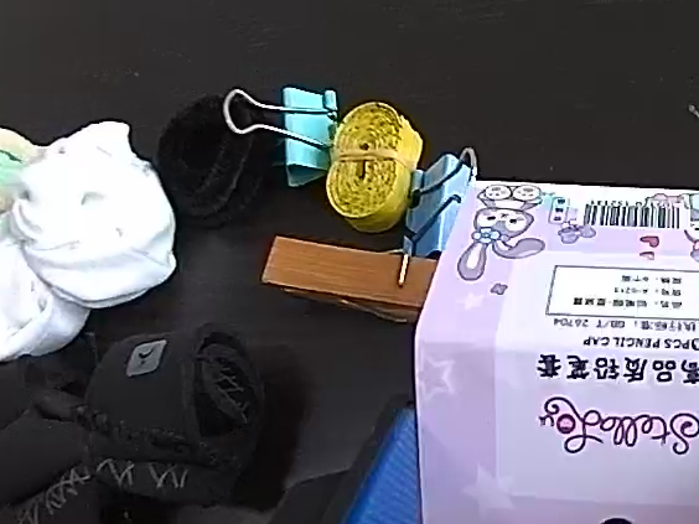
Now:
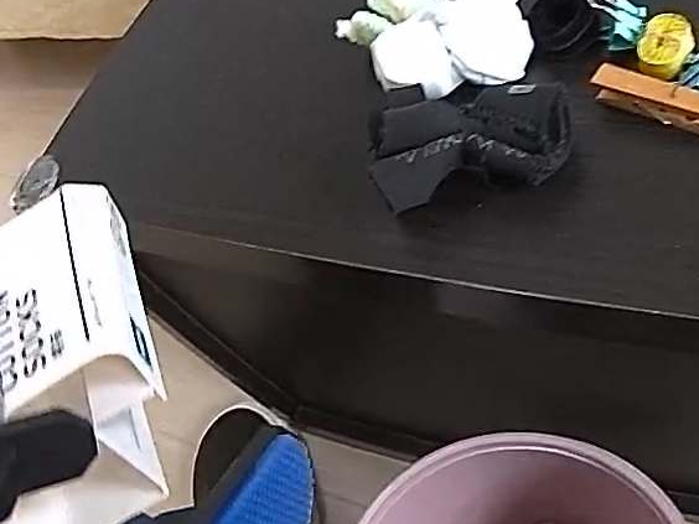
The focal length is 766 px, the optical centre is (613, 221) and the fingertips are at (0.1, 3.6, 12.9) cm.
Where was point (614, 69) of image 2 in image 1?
[295, 247]
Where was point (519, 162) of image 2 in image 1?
[177, 489]
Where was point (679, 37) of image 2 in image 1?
[391, 152]
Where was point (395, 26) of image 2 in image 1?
out of view
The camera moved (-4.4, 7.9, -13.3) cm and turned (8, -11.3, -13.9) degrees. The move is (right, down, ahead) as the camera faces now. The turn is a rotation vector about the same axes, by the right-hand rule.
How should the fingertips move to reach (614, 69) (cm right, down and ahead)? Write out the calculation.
Same point in image 1: (295, 247)
Lens distortion: significant, but it mostly cancels in the depth
With the camera's turn undone = (295, 247) rotated by (-8, 11.3, 13.9) degrees = (448, 294)
Shift in y = 294 - 69 = 225 px
Pixels from centre = 294 - 221 = 73 px
Depth = (focal length * move down - pixels from centre * move ahead) / shift = (766 * 7.9 - 73 * (-13.3)) / 225 = (6051.4 - (-970.9)) / 225 = 7022.3 / 225 = 31.2 cm
Right of the camera = (x - centre x) * depth / focal length = (614 - 613) * 31.2 / 766 = 0.0 cm
Down from the camera = (y - centre y) * depth / focal length = (69 - 221) * 31.2 / 766 = -6.2 cm
From the fingertips = (right, down, depth) - fingertips = (0.0, -6.2, 31.2) - (0.1, 3.6, 12.9) = (-0.1, -9.8, 18.3) cm
Between the fingers? no
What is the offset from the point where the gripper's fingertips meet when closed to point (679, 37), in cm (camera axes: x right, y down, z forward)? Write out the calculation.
Same point in image 1: (391, 152)
Lens distortion: small
With the camera's turn undone = (391, 152) rotated by (-8, 11.3, 13.9) degrees = (557, 228)
Shift in y = 228 - 37 = 191 px
Pixels from centre = 228 - 221 = 7 px
Depth = (focal length * move down - pixels from centre * move ahead) / shift = (766 * 7.9 - 7 * (-13.3)) / 191 = (6051.4 - (-93.1)) / 191 = 6144.5 / 191 = 32.2 cm
Right of the camera ~ 2.8 cm
Down from the camera ~ -7.9 cm
From the fingertips = (right, down, depth) - fingertips = (2.8, -7.9, 32.2) - (0.1, 3.6, 12.9) = (2.7, -11.5, 19.3) cm
Between the fingers? no
